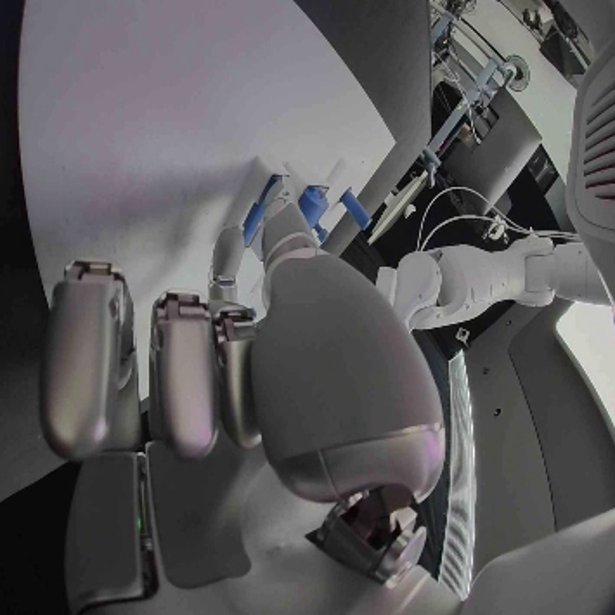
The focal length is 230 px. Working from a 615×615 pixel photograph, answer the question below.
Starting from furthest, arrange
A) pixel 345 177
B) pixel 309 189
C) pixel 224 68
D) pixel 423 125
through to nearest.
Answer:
1. pixel 423 125
2. pixel 345 177
3. pixel 309 189
4. pixel 224 68

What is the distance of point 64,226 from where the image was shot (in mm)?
45

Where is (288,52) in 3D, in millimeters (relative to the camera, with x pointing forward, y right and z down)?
(68, -4, -78)

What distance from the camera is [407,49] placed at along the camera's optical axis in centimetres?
13.0

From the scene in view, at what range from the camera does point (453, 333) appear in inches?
116.42

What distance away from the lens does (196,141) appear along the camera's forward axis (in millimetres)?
68

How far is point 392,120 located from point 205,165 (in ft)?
0.723

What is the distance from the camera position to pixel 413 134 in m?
0.330

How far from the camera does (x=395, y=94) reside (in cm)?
17.4

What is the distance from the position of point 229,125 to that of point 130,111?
0.130ft

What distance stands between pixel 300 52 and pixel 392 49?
0.098 meters

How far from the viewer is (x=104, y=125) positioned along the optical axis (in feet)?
0.125

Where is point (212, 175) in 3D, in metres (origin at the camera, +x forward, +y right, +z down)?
(0.087, -0.040, -0.045)

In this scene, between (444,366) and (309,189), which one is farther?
(444,366)

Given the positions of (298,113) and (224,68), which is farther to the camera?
(298,113)

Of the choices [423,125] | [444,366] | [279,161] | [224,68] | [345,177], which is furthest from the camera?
[444,366]

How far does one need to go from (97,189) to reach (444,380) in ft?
10.681

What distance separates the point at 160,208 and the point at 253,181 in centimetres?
5.2

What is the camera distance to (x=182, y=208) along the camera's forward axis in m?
0.087

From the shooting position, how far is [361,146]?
7.52 inches

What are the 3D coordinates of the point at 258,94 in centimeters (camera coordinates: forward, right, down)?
(7.3, -1.6, -6.6)

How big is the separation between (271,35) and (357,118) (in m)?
0.111

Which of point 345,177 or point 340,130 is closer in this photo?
point 340,130
